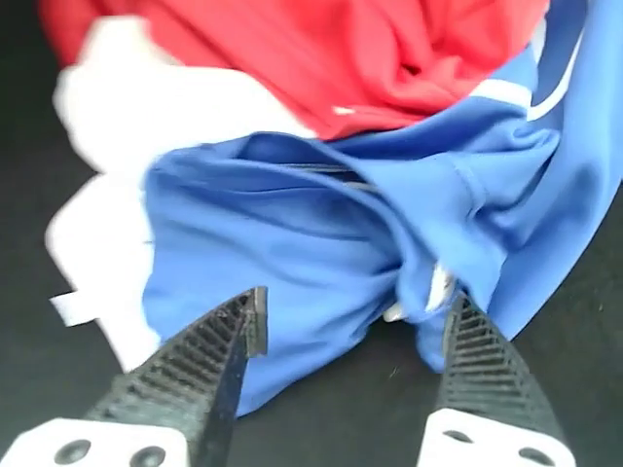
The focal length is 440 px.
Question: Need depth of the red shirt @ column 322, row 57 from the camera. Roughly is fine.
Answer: 218 mm

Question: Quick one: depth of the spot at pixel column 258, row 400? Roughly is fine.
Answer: 195 mm

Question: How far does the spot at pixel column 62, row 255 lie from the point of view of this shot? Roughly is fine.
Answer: 211 mm

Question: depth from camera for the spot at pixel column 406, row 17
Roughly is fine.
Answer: 217 mm

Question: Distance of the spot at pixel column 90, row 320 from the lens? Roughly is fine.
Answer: 207 mm

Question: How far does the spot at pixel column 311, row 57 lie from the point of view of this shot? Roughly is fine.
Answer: 219 mm

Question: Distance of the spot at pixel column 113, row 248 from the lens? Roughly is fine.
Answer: 217 mm

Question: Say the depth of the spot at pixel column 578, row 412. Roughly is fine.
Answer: 194 mm

